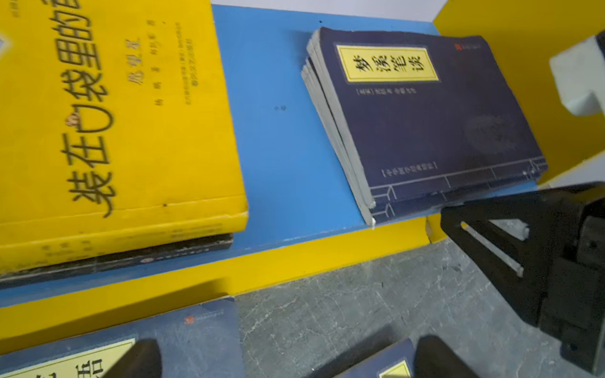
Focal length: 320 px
| depth to the surface at (563, 33) | 27 cm. |
| nearer to lens (the surface at (123, 235) / the surface at (573, 164)) | The surface at (123, 235). |
| depth at the surface at (252, 52) | 26 cm. |
| depth margin the surface at (35, 277) over the surface at (13, 219) | 3 cm. |
| depth to the surface at (440, 100) | 27 cm. |
